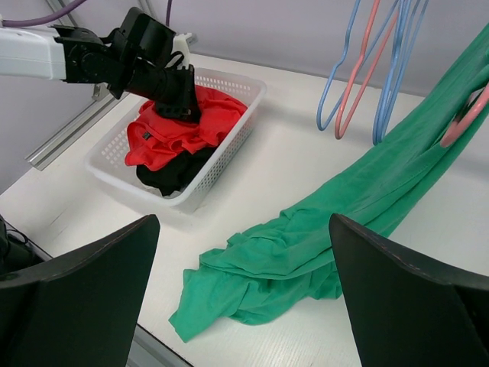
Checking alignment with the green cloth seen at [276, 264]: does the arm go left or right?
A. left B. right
B
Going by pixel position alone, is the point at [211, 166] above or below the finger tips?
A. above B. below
A
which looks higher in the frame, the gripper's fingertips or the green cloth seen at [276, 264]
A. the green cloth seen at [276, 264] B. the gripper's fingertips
B
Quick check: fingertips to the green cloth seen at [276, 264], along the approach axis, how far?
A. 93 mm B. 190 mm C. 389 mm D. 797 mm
A
